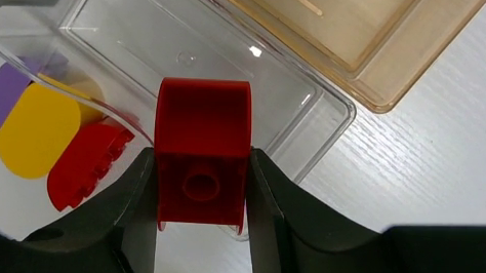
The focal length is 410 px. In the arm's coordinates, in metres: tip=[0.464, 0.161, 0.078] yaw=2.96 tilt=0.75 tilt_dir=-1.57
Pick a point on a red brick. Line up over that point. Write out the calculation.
Red brick: at (203, 116)
Spot straight below the gripper: (202, 157)
Offset right in the picture ~ 0.002 m
Offset up in the picture ~ 0.018 m
Picture right, in the arm's axes = (cos(yaw), sin(yaw)) = (cos(2.96), sin(2.96)) = (-0.984, 0.181)
Picture up, in the arm's axes = (-sin(yaw), cos(yaw)) = (-0.181, -0.984)
Move = offset right * picture right + offset up * picture up = 0.002 * (-0.984, 0.181) + 0.018 * (-0.181, -0.984) = (-0.005, -0.017) m
Target = tip + move = (0.464, 0.161) + (-0.005, -0.017) = (0.459, 0.144) m
Distance to move = sqrt((-0.005)**2 + (-0.017)**2) = 0.018 m
Lined up to begin with (within 0.02 m)? 0.018 < 0.02, so yes
